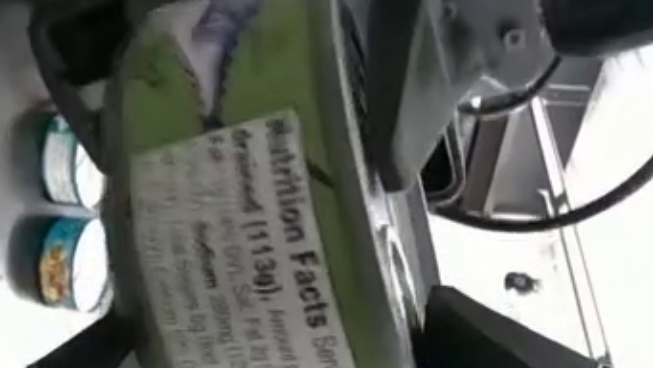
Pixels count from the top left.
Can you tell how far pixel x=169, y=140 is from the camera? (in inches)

approximately 3.2 in

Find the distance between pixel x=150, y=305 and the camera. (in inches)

approximately 3.2 in

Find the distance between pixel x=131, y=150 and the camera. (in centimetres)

approximately 8.3 cm

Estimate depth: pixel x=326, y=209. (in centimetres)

approximately 7.7 cm

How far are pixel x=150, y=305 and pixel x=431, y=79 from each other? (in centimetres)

approximately 7.2 cm

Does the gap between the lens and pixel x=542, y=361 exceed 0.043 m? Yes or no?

yes

